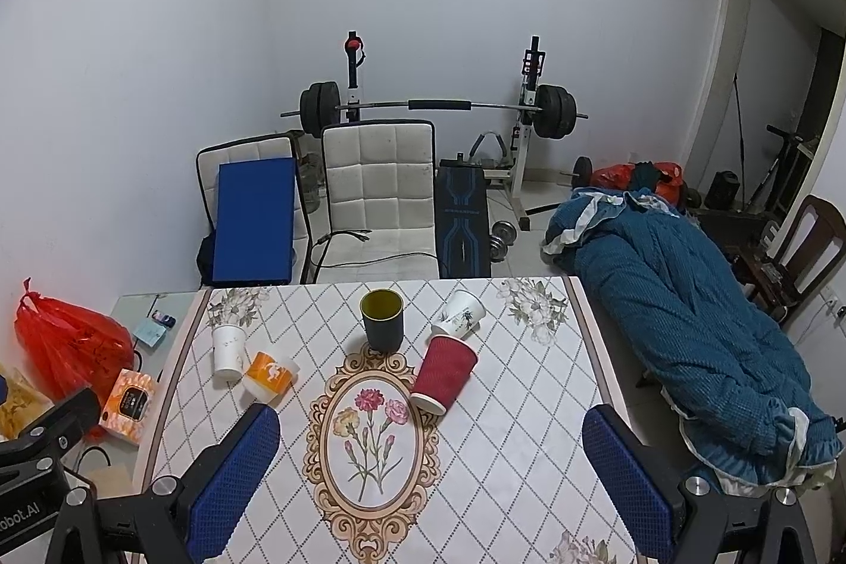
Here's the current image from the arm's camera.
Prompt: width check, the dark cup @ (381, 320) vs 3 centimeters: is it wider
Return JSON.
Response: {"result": true}

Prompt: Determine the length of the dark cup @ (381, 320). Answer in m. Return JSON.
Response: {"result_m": 0.114}

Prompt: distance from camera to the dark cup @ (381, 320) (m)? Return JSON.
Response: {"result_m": 0.568}

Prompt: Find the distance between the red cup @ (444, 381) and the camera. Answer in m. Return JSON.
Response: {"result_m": 0.542}

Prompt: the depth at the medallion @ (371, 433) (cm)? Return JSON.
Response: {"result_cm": 54.3}

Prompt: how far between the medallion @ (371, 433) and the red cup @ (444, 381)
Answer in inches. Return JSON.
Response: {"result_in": 5.6}

